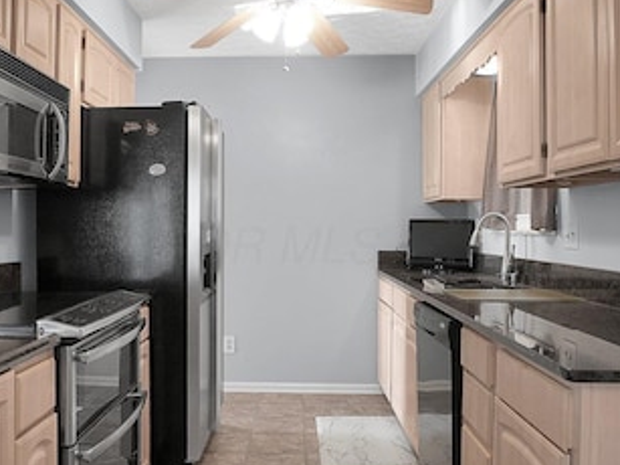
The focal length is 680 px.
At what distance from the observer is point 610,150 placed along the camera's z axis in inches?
79.2

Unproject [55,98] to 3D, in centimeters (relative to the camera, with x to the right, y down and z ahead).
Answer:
(-95, -50, 246)

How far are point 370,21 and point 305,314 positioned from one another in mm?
2058

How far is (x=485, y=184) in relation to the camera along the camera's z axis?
4.20 m

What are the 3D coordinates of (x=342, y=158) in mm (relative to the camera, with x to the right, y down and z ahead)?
(222, -532, 4952)

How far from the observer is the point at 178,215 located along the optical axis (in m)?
2.97

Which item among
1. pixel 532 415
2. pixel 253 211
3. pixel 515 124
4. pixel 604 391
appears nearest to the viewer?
pixel 604 391

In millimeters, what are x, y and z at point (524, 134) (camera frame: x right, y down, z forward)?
(819, -378, 2712)

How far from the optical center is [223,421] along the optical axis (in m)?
4.10

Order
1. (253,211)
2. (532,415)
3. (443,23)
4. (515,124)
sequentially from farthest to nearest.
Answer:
(253,211) > (443,23) > (515,124) > (532,415)

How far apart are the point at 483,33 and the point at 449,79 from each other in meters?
0.76

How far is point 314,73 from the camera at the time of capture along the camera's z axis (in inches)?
195

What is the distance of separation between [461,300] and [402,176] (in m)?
2.21

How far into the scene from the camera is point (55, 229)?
3040mm

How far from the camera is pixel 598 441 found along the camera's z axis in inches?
58.7

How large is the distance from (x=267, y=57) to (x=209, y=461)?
289 centimetres

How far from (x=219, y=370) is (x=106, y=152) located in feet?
4.42

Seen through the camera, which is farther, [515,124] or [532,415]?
[515,124]

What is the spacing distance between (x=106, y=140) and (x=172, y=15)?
134 centimetres

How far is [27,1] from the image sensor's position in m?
2.45

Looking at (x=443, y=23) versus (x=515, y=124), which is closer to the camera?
(x=515, y=124)

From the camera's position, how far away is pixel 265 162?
4917mm

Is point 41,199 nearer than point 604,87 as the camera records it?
No
